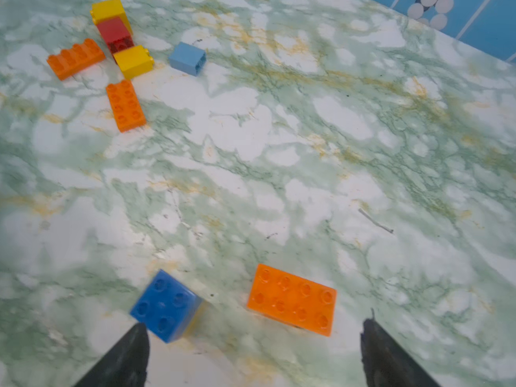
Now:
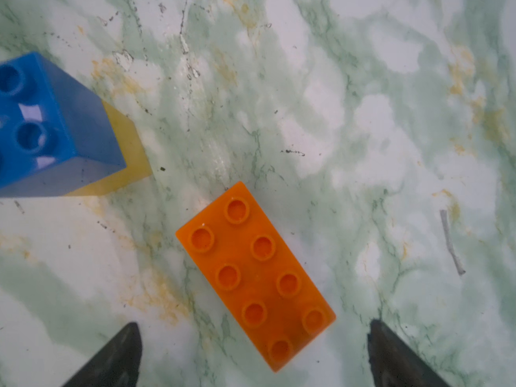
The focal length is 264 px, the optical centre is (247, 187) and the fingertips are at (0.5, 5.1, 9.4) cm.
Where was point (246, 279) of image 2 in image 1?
[288, 302]
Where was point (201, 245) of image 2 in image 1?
[260, 301]
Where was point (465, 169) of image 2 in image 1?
[353, 183]
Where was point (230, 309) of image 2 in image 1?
[289, 321]
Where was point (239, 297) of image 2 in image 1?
[289, 312]
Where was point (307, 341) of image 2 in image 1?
[332, 309]
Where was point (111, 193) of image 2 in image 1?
[192, 330]
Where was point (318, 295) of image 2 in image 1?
[323, 286]
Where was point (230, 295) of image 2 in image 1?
[285, 314]
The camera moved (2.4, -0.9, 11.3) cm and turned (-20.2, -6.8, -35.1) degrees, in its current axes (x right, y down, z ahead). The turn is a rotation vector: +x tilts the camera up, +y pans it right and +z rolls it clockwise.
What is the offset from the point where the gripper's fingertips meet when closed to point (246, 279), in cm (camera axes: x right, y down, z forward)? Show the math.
Match in image 1: (288, 302)
Lens distortion: small, but non-square pixels can throw off triangulation
Estimated depth ≈ 10.2 cm
Right of the camera ≈ 0.0 cm
Down from the camera ≈ 3.3 cm
Offset = (right, down, depth) - fingertips = (0.0, 3.3, 10.2) - (0.5, 5.1, 9.4) = (-0.5, -1.8, 0.8) cm
Between the fingers? maybe
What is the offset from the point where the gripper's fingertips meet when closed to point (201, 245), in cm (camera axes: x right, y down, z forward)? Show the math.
Match in image 1: (260, 301)
Lens distortion: small, but non-square pixels can throw off triangulation
Estimated depth ≈ 10.1 cm
Right of the camera = (x - centre x) * depth / focal length = (201 - 247) * 10.1 / 264 = -1.8 cm
Down from the camera = (y - centre y) * depth / focal length = (245 - 187) * 10.1 / 264 = 2.2 cm
Offset = (right, down, depth) - fingertips = (-1.8, 2.2, 10.1) - (0.5, 5.1, 9.4) = (-2.3, -2.9, 0.7) cm
Between the fingers? no
